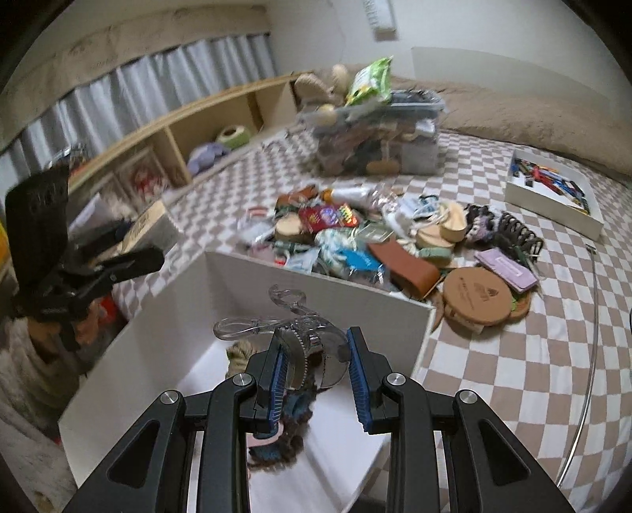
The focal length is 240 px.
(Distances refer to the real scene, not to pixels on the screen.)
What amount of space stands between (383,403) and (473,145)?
0.92m

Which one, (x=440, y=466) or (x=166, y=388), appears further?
(x=166, y=388)

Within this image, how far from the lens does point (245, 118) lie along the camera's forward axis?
1.10m

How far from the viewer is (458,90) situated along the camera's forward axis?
2.350 feet

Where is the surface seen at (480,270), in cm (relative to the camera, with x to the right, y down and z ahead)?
(21.5, -0.2, 27.4)

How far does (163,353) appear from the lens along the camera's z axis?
0.24 m

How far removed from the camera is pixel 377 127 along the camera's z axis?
50.3 cm

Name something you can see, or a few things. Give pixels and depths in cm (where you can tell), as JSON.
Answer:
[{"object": "clear bin", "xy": [379, 138]}, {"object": "open white box", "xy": [316, 292], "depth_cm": 20.9}, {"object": "checkered bedspread", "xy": [493, 355], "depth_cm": 20.9}]

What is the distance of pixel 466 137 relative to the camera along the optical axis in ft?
2.32

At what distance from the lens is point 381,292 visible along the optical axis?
0.17 meters

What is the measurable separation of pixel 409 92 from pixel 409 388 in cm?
66.4

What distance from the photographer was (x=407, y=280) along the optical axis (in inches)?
11.02

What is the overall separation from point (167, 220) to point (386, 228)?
30.7 centimetres

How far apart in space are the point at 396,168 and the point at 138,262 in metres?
0.61

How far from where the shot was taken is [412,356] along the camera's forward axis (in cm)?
18.8

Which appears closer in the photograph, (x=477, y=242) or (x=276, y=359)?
(x=276, y=359)

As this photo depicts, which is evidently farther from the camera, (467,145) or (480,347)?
(467,145)

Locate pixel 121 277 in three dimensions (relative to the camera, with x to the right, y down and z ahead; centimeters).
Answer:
(-12.7, 0.3, 12.1)
